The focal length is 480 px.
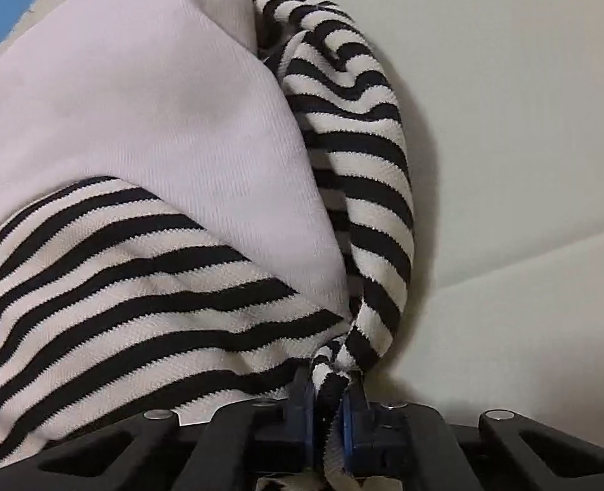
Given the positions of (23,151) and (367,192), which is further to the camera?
(23,151)

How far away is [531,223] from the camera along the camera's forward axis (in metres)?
0.17

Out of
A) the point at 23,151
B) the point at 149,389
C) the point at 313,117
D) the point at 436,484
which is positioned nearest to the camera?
the point at 436,484

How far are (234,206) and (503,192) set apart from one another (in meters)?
0.10

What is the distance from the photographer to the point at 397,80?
0.691 ft

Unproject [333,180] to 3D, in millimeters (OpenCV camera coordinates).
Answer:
(10, -22, 165)

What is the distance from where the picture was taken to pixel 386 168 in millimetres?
162

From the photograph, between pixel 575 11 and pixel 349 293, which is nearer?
pixel 349 293

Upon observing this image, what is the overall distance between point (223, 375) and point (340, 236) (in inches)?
2.34

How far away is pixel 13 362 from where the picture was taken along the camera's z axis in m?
0.16

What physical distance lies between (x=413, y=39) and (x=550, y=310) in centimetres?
14.0

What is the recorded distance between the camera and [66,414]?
152 mm

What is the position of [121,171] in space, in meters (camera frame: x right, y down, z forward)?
(-0.070, -0.029, 0.177)

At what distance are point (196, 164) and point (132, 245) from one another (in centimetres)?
3.7

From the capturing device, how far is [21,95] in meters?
0.21

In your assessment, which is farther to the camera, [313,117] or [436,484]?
[313,117]

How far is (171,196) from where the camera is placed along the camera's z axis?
168mm

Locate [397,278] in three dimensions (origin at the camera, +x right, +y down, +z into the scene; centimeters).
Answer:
(3.1, 1.1, 15.4)

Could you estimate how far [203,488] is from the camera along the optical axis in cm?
6.4

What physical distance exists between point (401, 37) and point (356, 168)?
9.7 centimetres

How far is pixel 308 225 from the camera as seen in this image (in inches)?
6.10

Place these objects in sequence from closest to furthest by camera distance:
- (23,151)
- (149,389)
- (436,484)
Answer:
(436,484) → (149,389) → (23,151)

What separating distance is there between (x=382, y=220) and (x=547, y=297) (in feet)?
0.22
